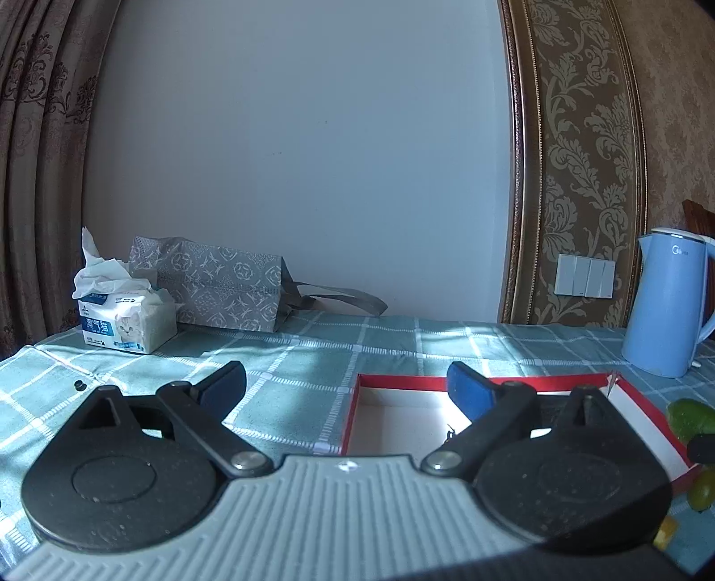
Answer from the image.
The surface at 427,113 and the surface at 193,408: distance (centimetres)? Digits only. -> 75.3
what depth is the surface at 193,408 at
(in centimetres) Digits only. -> 8.0
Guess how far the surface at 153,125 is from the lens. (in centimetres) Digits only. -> 77.1
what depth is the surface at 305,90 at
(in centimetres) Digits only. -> 70.6
